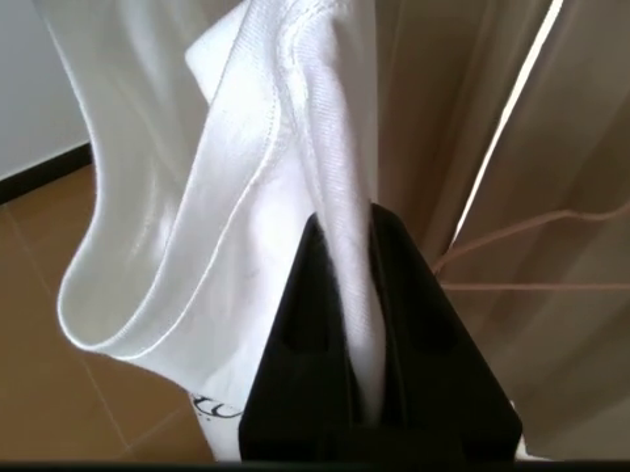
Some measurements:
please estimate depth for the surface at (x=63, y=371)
Maybe 121.0 centimeters.
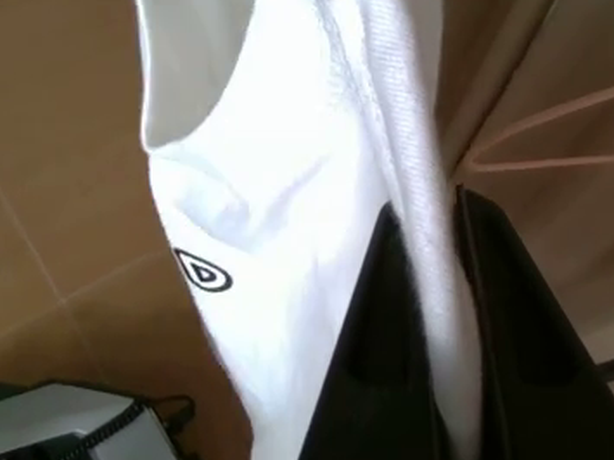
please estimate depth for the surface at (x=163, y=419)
Maybe 95.4 centimeters.
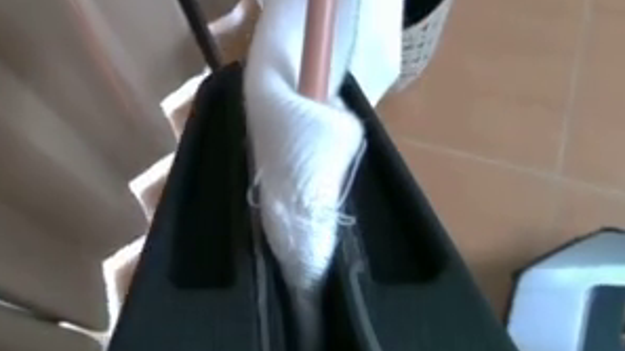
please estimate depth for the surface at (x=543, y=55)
Maybe 149.5 centimeters.
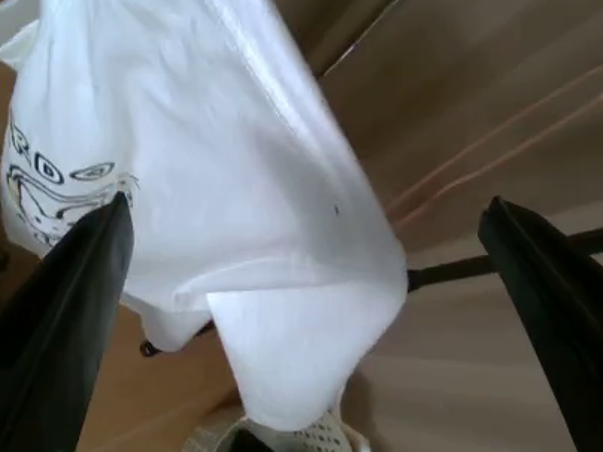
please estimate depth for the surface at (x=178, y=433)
Maybe 118.0 centimeters.
